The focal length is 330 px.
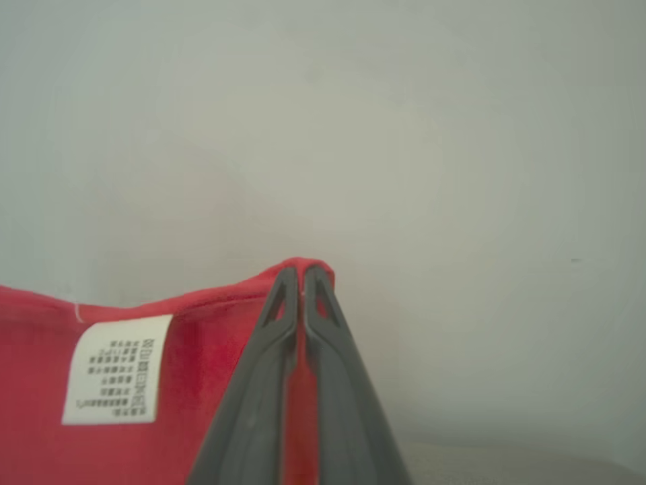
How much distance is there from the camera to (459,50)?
0.323 metres

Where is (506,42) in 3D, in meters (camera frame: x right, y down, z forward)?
(0.169, -0.184, 0.315)

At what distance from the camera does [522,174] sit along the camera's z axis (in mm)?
331

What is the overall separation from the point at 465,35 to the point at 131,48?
0.377 m

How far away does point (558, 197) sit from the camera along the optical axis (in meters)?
0.329

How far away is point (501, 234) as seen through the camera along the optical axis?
34.6cm

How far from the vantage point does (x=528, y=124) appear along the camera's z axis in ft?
1.060

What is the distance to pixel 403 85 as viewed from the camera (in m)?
0.339

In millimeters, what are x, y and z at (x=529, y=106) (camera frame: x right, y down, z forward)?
(194, -128, 321)

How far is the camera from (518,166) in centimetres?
33.1

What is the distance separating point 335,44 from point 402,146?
122 millimetres

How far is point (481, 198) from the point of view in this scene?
34.3 cm

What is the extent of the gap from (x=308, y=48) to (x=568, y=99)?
255mm

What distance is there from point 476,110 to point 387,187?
110 millimetres
